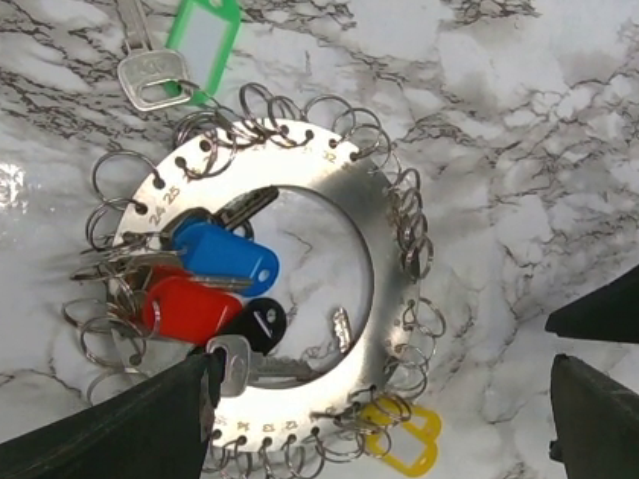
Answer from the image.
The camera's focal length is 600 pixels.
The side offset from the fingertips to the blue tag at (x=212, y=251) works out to 0.067 m left.
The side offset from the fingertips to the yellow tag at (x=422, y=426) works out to 0.014 m right.
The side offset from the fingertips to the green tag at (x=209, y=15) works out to 0.071 m left.
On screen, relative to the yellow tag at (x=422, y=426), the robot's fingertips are higher.
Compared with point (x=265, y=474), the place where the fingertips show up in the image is higher.
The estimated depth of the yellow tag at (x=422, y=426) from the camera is 0.304 m.
